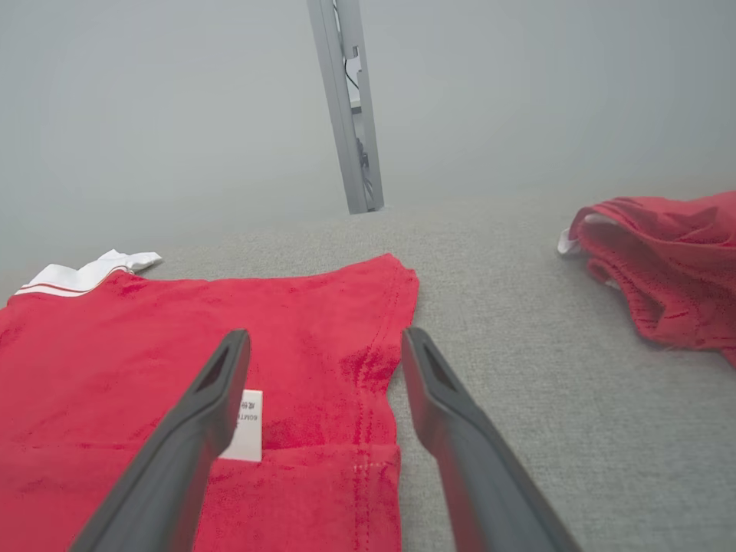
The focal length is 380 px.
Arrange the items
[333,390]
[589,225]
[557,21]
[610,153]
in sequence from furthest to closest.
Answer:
[610,153] > [557,21] > [589,225] > [333,390]

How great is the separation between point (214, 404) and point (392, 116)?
64.8 cm

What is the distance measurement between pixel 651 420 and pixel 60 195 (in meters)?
0.982

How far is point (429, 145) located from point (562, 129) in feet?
0.668

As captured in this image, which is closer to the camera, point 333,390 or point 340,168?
point 333,390

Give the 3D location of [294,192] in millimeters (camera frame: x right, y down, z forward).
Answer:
(-142, -159, 717)

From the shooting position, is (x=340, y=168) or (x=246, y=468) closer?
(x=246, y=468)

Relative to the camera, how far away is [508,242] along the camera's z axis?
31.4cm

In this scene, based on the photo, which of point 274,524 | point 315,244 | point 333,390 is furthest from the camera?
point 315,244

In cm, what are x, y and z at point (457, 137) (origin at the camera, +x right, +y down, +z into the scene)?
(14.3, -22.7, 66.5)

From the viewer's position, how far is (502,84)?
0.622 metres

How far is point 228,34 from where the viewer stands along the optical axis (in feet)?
1.933

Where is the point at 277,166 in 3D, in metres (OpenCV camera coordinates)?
(-0.167, -0.200, 0.693)

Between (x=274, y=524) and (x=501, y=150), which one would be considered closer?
(x=274, y=524)

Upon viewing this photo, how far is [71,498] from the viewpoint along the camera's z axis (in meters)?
0.156

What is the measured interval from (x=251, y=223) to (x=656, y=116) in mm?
694

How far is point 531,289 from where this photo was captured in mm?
258

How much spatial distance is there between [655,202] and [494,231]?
4.92 inches

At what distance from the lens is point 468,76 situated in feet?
2.028

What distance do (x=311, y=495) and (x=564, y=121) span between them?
2.237 ft

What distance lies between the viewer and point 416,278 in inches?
10.18

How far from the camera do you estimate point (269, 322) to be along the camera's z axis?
24.9cm

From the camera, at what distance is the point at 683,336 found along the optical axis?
19.6cm
